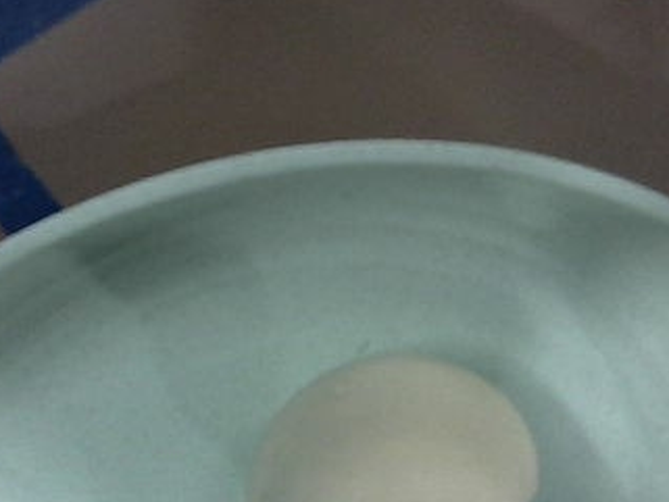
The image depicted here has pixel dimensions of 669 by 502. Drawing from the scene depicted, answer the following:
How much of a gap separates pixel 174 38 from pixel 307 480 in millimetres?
69

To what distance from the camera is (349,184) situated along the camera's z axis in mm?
145

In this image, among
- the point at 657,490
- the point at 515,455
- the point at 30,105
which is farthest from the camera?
the point at 657,490

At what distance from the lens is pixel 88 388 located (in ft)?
0.515

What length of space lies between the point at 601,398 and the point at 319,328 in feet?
0.180

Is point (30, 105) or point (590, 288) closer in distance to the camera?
point (30, 105)

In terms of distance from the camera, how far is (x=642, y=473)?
0.186 metres

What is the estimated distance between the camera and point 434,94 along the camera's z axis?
148 millimetres

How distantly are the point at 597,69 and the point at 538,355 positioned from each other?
0.050 m

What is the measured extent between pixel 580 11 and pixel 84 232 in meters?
0.081

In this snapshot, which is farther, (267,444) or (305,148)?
(267,444)

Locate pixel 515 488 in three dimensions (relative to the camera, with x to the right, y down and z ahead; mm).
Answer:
(28, 37, 150)

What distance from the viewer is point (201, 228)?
5.67 inches

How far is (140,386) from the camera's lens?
0.518 ft

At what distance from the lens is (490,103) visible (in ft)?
0.492

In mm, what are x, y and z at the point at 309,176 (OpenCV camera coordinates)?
(-4, -11, 144)

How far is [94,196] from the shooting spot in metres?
0.144

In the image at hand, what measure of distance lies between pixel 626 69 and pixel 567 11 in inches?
0.57

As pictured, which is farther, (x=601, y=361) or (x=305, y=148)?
(x=601, y=361)

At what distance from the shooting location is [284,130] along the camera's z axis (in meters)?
0.146

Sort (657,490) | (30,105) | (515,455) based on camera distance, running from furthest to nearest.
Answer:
(657,490) → (515,455) → (30,105)

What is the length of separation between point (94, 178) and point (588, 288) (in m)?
0.081

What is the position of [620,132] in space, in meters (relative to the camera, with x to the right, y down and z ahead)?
(0.046, -0.019, 0.157)
